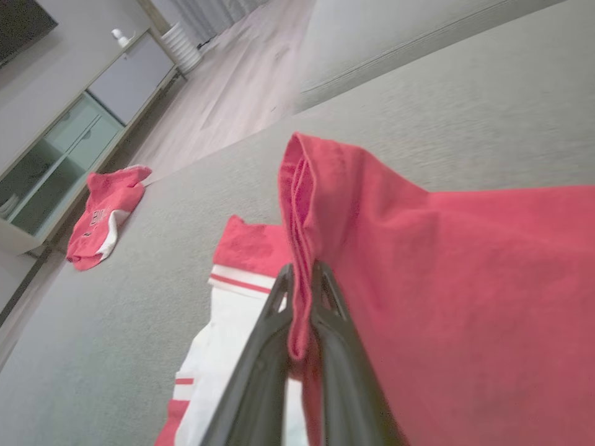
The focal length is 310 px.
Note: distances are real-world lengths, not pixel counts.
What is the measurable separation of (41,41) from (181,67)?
42.40 inches

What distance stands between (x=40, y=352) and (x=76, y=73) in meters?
2.75

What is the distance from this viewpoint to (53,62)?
2254mm

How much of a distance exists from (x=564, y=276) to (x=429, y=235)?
5.3cm

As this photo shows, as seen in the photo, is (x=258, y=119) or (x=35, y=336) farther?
(x=258, y=119)

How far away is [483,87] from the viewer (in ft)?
0.76

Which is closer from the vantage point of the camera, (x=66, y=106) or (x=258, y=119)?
(x=258, y=119)

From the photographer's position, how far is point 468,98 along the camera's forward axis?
232mm

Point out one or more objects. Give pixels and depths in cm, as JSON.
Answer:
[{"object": "low cabinet", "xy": [59, 161], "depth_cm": 188.2}]

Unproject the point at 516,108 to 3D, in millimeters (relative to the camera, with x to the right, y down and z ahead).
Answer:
(143, -75, 201)

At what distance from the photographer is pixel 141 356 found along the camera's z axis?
0.25 m

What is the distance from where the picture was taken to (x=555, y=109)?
7.23 inches

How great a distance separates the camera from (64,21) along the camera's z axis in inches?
93.05

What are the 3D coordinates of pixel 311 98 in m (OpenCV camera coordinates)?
(0.023, -0.207, 0.528)

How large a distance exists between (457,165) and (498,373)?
0.425ft

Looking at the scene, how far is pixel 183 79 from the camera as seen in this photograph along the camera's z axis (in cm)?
305.9

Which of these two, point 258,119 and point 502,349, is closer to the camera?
point 502,349

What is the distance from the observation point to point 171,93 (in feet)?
9.80
